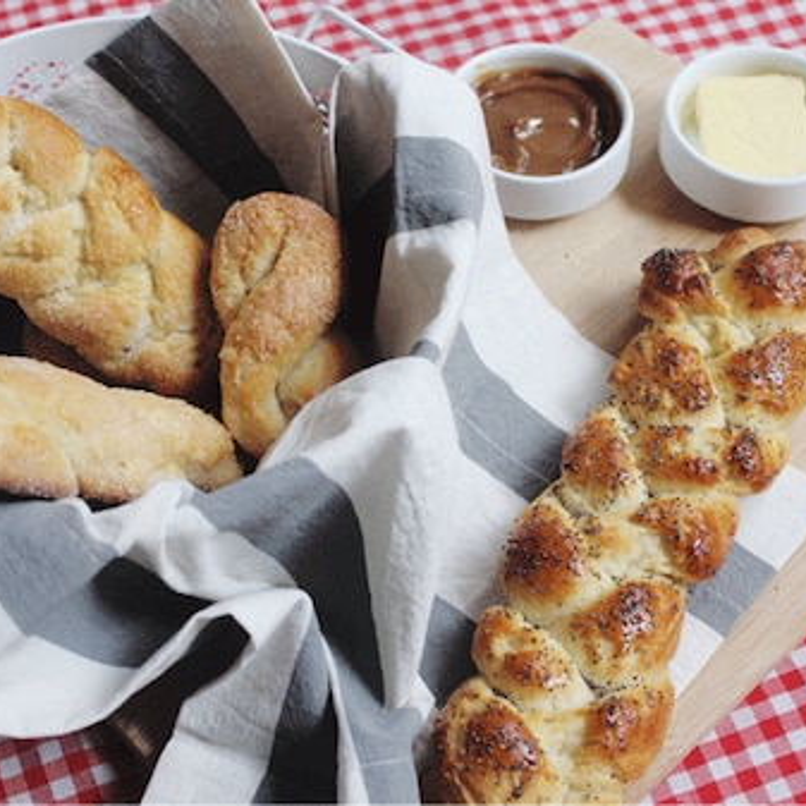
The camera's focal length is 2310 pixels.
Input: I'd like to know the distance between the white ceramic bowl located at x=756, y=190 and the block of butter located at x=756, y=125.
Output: 45 mm.
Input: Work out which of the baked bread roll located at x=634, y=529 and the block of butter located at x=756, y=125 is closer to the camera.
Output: The baked bread roll.
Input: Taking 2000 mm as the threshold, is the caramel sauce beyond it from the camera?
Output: No.
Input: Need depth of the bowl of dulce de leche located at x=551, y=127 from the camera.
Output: 1062 mm.
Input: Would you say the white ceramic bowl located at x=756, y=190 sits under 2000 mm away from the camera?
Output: Yes.
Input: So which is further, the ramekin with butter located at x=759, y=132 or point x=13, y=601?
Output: The ramekin with butter located at x=759, y=132.
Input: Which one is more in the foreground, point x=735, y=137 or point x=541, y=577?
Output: Point x=541, y=577.
